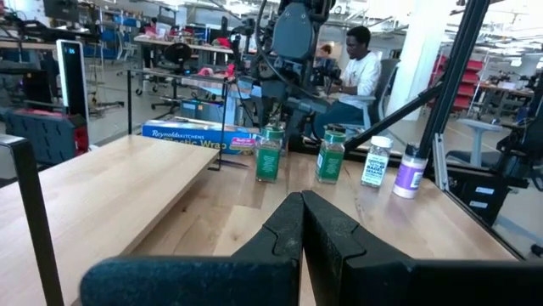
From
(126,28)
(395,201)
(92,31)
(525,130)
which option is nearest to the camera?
(395,201)

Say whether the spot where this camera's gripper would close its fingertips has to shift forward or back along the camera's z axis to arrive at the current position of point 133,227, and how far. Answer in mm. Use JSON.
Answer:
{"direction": "forward", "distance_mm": 194}

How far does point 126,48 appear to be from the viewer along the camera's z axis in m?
3.855

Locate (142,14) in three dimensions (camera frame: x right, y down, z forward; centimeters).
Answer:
(-181.6, -196.0, 379.3)

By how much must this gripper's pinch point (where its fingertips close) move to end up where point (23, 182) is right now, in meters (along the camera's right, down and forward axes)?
(-0.148, -0.005, 0.040)

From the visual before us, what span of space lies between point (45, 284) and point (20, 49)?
137.70 inches

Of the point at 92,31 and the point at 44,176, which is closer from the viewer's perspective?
the point at 44,176

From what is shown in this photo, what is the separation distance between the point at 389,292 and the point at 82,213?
362 mm

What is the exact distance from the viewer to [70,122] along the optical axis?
207.8 centimetres

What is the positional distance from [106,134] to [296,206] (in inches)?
124.71

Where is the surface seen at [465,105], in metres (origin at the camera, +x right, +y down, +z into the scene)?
(2.871, -0.748, 4.073)

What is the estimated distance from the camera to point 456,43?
2.065ft

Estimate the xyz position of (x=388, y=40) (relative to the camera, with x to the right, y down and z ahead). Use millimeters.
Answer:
(1647, -1655, 3920)

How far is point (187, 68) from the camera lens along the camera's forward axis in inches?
141.71

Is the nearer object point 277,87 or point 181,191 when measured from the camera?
point 181,191

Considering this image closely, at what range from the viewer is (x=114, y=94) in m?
3.642

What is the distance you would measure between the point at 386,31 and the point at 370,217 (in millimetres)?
4066

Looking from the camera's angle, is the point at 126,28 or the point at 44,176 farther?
the point at 126,28

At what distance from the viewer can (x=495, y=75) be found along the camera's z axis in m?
3.893

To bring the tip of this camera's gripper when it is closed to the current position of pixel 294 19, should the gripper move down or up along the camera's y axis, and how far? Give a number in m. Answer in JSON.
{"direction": "up", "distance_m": 0.217}

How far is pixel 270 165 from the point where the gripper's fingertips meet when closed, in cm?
44.4

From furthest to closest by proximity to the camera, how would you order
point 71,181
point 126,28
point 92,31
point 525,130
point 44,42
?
1. point 126,28
2. point 92,31
3. point 44,42
4. point 525,130
5. point 71,181

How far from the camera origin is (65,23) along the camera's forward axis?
3.368m

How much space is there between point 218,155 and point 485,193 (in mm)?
730

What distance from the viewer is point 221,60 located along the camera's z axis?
367.5 cm

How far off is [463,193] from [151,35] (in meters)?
4.016

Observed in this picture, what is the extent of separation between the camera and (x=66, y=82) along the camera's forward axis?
2101 mm
